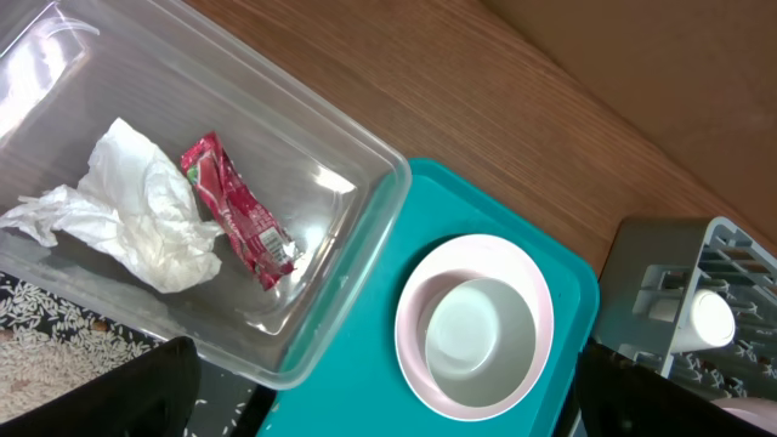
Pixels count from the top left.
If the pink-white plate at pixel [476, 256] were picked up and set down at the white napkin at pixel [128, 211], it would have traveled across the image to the left.
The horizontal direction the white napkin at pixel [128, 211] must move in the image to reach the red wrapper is right.
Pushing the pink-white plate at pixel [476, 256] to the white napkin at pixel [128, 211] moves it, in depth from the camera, closer
